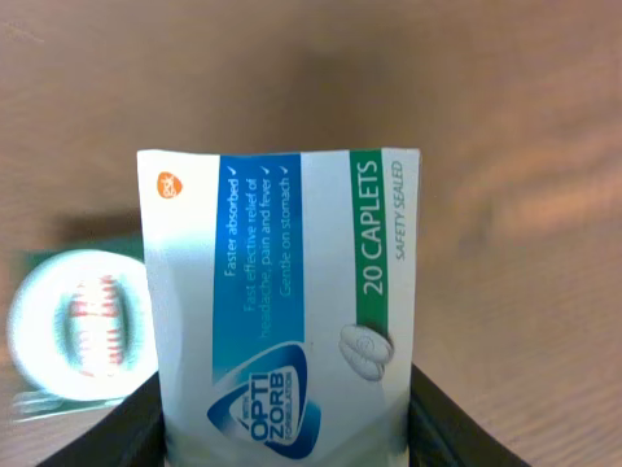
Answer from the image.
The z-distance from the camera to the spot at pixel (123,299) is 16.4 cm.
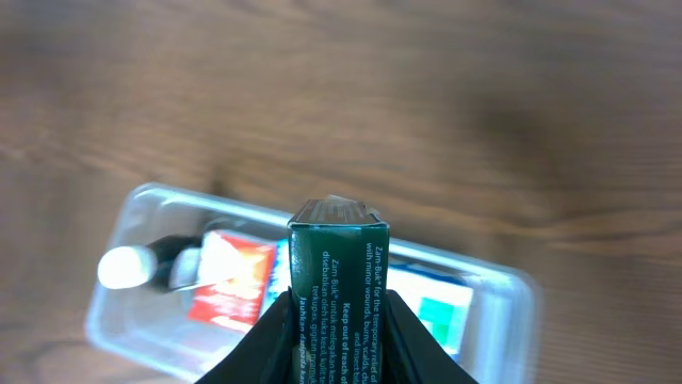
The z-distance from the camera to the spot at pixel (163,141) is 40.2 cm.
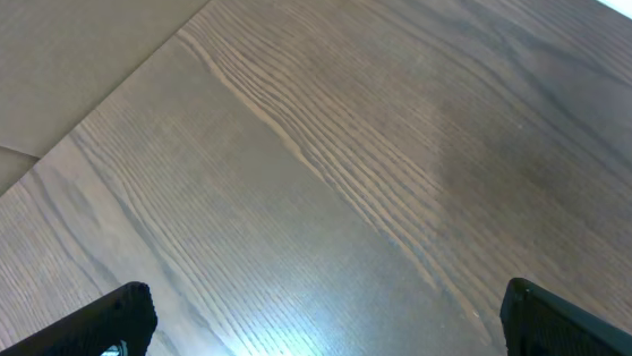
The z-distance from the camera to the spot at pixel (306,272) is 38.2 cm.
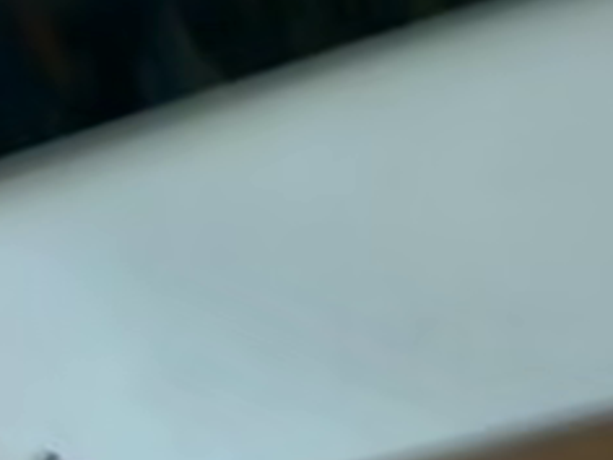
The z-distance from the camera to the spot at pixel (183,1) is 77.2 cm.
